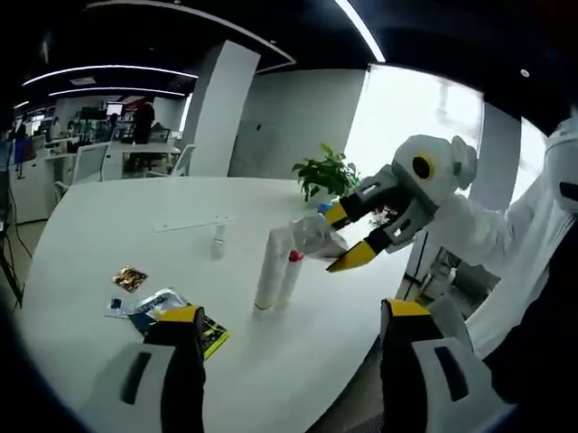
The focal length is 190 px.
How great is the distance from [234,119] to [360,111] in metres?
1.977

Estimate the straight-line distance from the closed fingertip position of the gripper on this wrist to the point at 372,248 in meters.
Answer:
0.097

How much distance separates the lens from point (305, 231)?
149 mm

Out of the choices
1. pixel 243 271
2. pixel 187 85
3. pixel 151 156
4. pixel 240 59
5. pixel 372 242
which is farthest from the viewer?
pixel 187 85

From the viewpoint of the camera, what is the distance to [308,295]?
406 millimetres

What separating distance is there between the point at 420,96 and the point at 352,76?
1078 mm

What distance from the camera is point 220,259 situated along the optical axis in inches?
17.34

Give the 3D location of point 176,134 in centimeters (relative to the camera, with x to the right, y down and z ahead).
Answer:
(-322.4, -225.6, 425.4)

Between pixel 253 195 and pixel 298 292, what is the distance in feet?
2.275

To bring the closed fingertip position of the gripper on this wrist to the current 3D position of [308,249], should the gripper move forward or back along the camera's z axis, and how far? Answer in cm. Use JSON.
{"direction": "forward", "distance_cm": 2.8}

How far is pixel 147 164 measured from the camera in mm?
2514

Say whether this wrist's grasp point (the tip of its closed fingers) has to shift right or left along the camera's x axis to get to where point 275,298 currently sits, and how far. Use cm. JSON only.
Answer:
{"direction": "left", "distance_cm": 2.7}

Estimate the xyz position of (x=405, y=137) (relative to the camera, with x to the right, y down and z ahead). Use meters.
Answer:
(1.454, -1.011, 2.001)

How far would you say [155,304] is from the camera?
24.9 cm

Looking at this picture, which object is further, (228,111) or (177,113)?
(177,113)

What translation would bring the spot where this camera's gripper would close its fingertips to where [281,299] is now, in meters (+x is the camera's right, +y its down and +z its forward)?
(-0.019, 0.111, 0.220)

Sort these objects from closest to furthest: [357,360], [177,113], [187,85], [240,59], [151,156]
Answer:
[357,360] → [240,59] → [151,156] → [187,85] → [177,113]

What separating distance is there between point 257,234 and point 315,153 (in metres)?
2.448

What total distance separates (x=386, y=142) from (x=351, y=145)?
1.707ft

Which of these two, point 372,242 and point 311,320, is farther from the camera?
point 311,320

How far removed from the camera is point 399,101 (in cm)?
193.4

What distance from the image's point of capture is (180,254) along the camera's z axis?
0.402 m

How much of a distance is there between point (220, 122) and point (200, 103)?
47.1 cm

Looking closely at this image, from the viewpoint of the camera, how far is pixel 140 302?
235 mm

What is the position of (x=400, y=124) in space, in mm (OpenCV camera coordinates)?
(1419, -1193, 2004)

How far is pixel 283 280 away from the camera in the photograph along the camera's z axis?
321 mm
